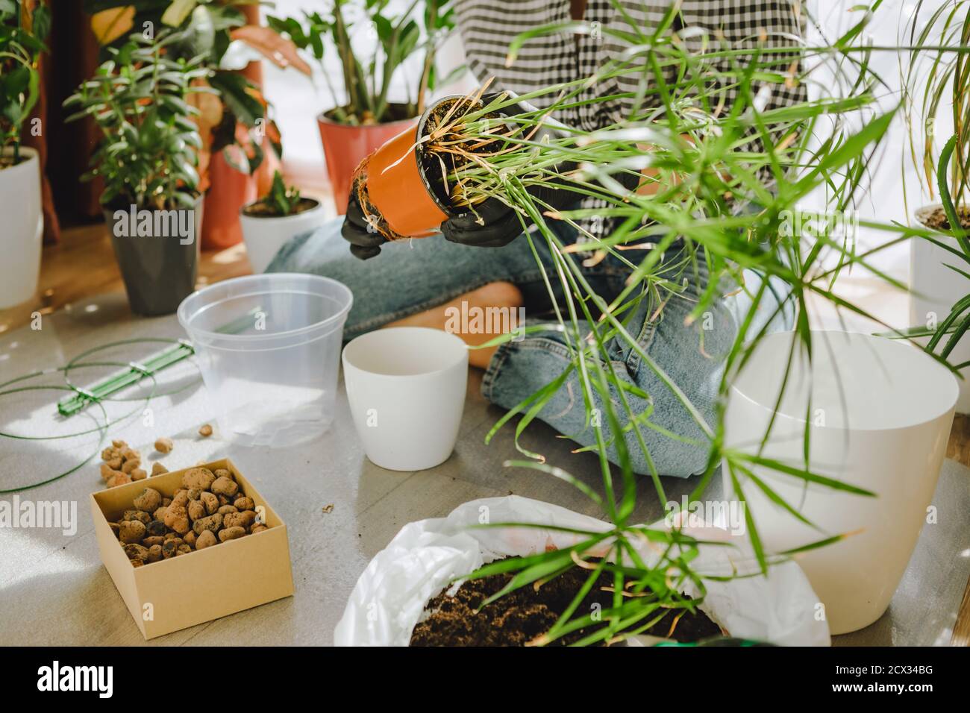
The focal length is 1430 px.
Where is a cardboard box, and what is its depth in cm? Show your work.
Location: (196, 568)
Edge pixels: (101, 551), (291, 576)
Apparent size = √((291 − 101)² + (576 − 551)²) = 192 px
Physical size ≈ 16.8 cm
Distance from the camera = focal length × physical size ÷ apparent size = 1430 × 16.8 ÷ 192 = 125.1 cm
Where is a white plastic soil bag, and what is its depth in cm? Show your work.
Location: (474, 549)
Edge pixels: (368, 564), (815, 596)
Apparent size = √((815 − 368)² + (596 − 564)²) = 448 px
Physical size ≈ 36.2 cm
Distance from the camera = focal length × physical size ÷ apparent size = 1430 × 36.2 ÷ 448 = 115.5 cm
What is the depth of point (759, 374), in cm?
123.6
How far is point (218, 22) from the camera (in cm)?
192.0
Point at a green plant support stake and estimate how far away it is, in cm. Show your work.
Location: (145, 368)
Edge pixels: (57, 409), (261, 309)
Apparent size = √((261 − 57)² + (409 − 309)²) = 227 px
Physical size ≈ 26.6 cm
Distance from the camera = focal length × physical size ÷ apparent size = 1430 × 26.6 ÷ 227 = 167.6 cm
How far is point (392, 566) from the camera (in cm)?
116.9
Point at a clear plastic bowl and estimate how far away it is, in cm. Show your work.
Location: (268, 354)
Edge pixels: (263, 274), (277, 447)
Apparent size = √((277 − 263)² + (447 − 274)²) = 174 px
Physical size ≈ 18.7 cm
Distance from the camera = focal length × physical size ÷ apparent size = 1430 × 18.7 ÷ 174 = 153.7 cm
